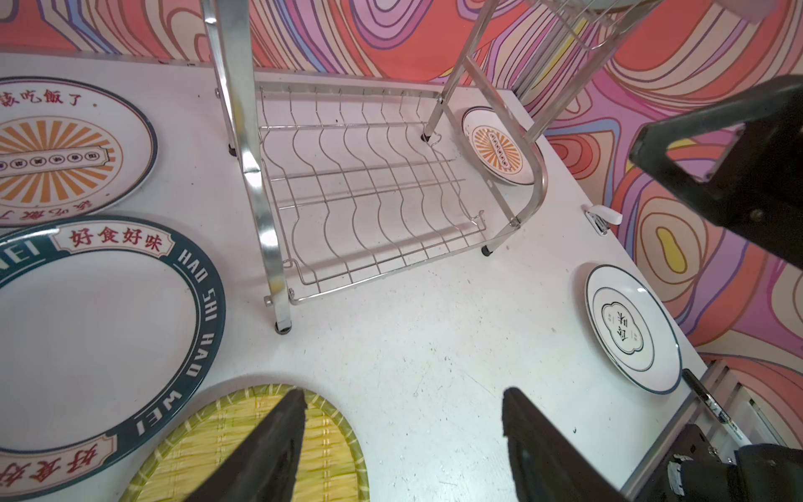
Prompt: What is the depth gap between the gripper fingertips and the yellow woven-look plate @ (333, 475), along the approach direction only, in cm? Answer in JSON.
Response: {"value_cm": 7.6}

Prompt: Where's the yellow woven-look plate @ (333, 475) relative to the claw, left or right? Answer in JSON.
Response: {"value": "left"}

